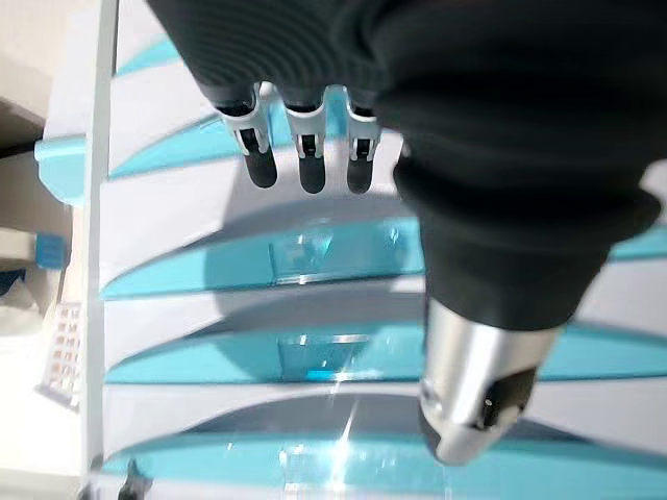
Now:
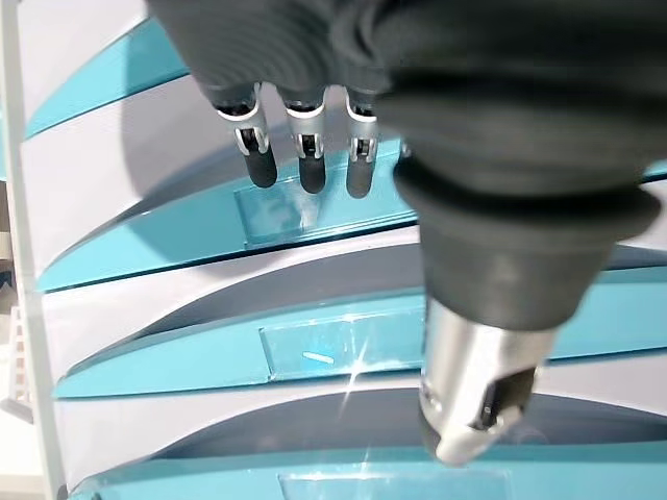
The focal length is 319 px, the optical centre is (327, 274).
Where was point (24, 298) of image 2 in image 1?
[86, 303]
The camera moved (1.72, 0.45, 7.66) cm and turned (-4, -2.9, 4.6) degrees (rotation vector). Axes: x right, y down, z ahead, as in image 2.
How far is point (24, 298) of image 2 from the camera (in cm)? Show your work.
Same point in image 1: (86, 303)
Lens distortion: too large to triangulate
Depth ≈ 25.8 cm
